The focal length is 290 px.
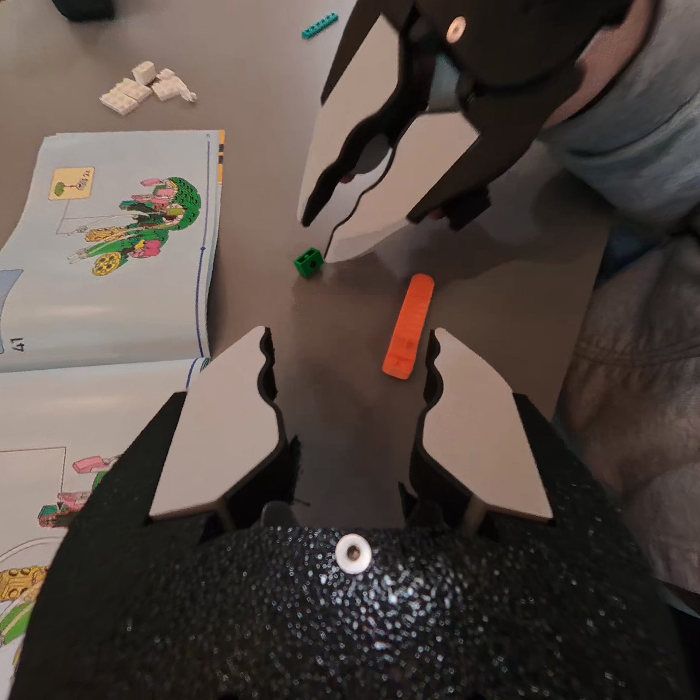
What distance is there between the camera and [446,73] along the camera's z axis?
0.437ft

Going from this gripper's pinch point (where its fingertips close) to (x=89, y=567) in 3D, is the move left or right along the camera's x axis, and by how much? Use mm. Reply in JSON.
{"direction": "left", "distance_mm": 46}

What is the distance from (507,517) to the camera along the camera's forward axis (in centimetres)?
5.9

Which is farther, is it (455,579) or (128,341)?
(128,341)

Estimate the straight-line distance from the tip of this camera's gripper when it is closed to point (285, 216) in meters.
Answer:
0.118

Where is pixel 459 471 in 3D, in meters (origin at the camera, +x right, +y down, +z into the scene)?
(0.025, 0.028, 0.067)

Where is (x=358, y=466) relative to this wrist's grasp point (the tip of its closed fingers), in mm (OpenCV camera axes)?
(4, 71, 12)

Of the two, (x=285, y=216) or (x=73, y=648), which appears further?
(x=285, y=216)

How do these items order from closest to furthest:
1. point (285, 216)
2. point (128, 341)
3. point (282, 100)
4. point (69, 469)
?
point (69, 469), point (128, 341), point (285, 216), point (282, 100)

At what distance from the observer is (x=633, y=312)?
0.255 meters

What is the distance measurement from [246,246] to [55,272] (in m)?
0.109

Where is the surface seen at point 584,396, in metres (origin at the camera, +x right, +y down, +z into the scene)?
(0.192, 0.038, 0.240)

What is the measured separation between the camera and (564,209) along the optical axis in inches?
8.85

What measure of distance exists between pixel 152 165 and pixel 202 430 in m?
0.240

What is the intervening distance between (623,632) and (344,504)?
0.119m

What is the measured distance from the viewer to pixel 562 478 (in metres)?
0.066

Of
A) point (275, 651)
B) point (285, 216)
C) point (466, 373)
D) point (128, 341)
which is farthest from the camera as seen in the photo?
point (285, 216)

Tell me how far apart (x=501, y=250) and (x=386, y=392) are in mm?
134

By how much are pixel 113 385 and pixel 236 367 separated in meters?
0.099

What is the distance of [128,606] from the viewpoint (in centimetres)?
4.6

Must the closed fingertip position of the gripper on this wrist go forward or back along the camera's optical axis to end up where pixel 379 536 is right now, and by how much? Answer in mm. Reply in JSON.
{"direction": "back", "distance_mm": 92}

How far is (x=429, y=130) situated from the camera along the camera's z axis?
0.409 feet

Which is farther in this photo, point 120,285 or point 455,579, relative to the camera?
point 120,285

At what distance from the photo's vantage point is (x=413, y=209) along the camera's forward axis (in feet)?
0.444

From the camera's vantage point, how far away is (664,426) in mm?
177

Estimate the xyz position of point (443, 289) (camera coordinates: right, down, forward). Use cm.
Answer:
(6.3, -4.0, 19.6)

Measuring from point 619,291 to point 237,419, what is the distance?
1.137 feet
